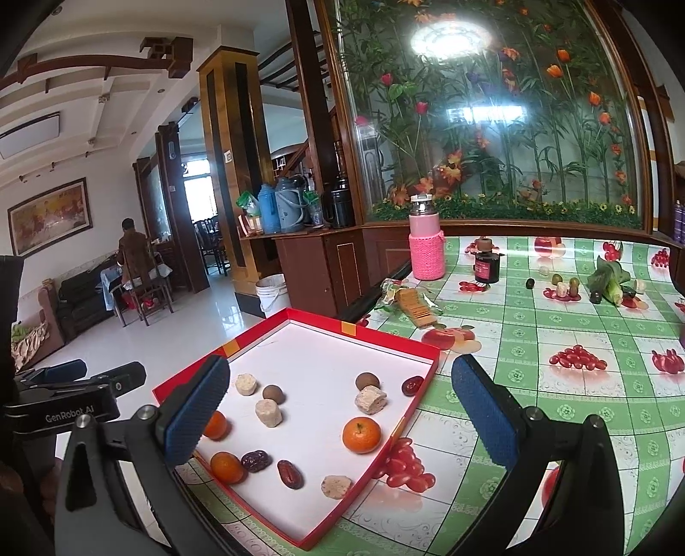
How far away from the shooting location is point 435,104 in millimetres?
1112

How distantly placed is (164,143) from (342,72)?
283.6 cm

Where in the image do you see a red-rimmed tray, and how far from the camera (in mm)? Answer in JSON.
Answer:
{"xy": [420, 387], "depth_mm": 238}

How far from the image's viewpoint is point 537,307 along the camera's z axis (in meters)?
0.365

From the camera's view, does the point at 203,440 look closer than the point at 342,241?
Yes

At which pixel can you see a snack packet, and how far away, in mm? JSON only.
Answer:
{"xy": [411, 302], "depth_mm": 441}

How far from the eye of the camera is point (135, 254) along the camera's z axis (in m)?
2.316

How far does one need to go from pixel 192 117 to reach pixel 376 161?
9.820ft

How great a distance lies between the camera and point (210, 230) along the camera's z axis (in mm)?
3967

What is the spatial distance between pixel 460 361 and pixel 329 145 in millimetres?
1772

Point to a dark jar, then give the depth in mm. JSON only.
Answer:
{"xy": [487, 265], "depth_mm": 483}

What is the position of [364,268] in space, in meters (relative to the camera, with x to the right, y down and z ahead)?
(0.157, -0.088, 1.658)

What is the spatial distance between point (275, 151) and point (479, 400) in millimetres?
5726

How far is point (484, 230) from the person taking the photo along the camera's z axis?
1.151 m

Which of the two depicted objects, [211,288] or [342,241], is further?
[211,288]

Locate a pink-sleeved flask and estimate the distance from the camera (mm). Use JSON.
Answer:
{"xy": [426, 248], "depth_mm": 535}

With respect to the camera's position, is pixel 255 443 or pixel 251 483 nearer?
pixel 251 483

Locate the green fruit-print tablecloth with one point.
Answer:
[557, 385]

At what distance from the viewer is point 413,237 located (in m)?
0.549

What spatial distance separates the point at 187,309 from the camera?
9.083 feet

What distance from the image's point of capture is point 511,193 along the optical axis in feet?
3.638

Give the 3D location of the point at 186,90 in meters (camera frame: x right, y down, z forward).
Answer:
(-1.758, -2.195, 2.030)
